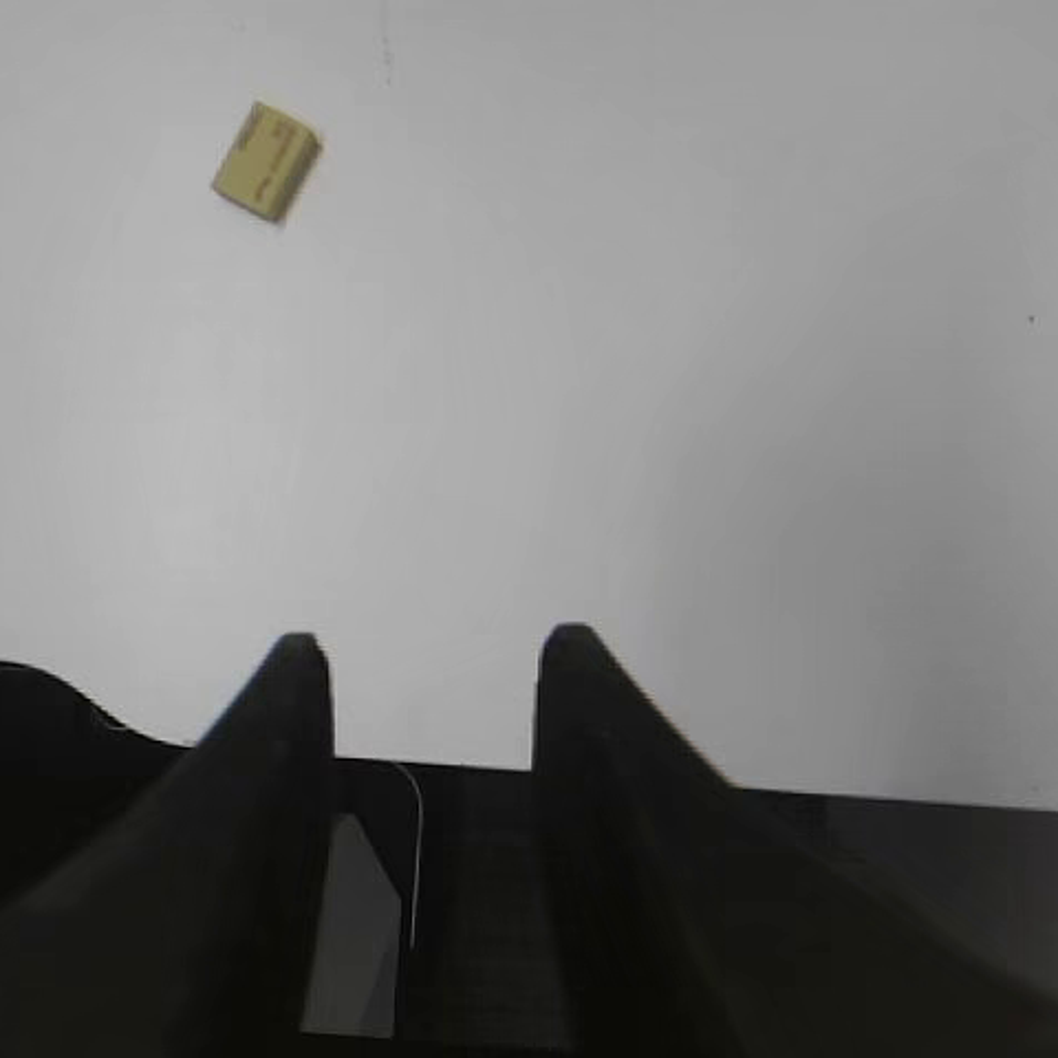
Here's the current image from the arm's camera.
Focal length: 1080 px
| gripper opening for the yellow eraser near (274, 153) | 0.023 m |
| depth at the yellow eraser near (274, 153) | 0.342 m |
